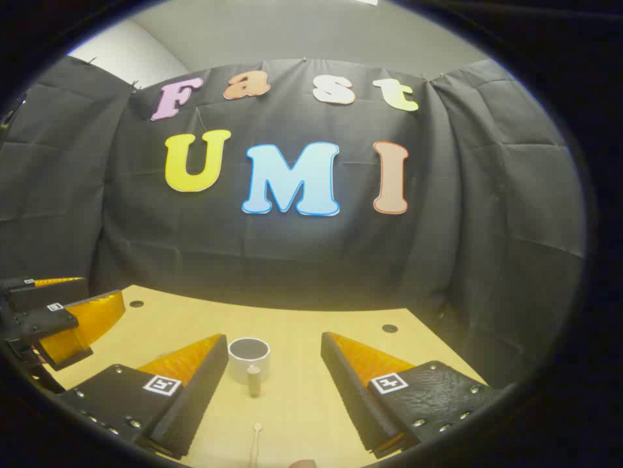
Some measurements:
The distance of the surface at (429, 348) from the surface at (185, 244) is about 99 cm.
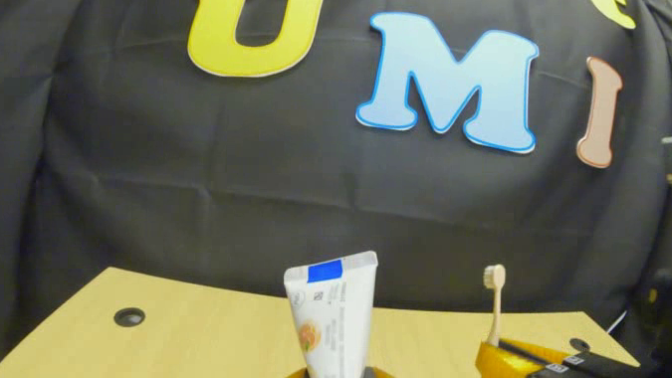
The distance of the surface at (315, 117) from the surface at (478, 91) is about 41 cm.
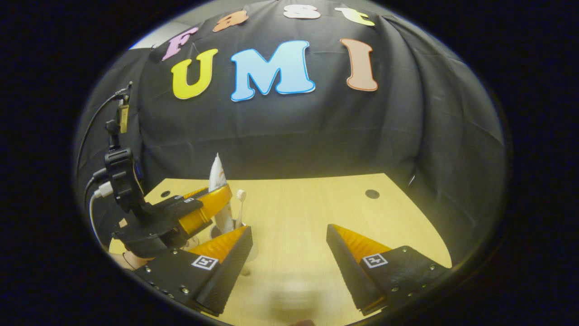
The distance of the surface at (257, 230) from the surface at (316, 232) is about 15 cm.
